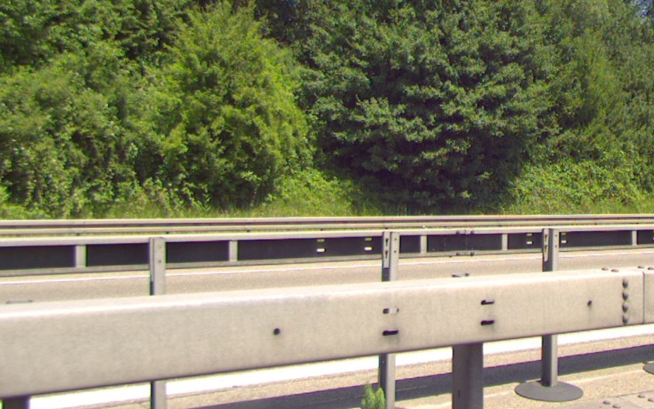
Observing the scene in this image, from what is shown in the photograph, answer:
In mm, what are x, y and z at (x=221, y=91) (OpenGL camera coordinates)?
(-3330, 3505, -24124)

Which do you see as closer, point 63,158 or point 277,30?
point 63,158

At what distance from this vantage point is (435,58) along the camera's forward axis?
974 inches

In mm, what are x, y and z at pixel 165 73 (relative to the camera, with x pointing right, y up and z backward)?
(-5317, 4255, -25448)

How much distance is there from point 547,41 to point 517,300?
2489 cm

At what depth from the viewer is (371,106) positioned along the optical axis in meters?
23.9

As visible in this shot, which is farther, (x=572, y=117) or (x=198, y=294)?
(x=572, y=117)

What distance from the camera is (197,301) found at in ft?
31.5

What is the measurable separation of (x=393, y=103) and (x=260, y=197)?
5451 mm

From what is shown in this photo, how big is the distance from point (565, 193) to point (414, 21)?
9.56 metres

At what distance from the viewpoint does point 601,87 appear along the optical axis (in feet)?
102

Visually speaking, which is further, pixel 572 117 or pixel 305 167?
pixel 572 117

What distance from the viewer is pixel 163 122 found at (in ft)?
78.2

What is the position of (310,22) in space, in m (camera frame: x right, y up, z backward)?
(-0.62, 7.12, -29.88)

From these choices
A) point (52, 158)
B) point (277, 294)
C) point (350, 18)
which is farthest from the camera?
point (350, 18)

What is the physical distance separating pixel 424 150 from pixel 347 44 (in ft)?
28.4

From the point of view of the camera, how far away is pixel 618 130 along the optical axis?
30770 mm

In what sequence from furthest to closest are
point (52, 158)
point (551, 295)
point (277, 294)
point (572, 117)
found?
point (572, 117) → point (52, 158) → point (277, 294) → point (551, 295)

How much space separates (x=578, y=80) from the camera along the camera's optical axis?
101ft

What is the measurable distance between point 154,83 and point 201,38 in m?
3.60

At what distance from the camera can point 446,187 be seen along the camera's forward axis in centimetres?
2630

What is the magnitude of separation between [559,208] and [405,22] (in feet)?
31.3

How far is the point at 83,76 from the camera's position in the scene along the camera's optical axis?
78.1 ft
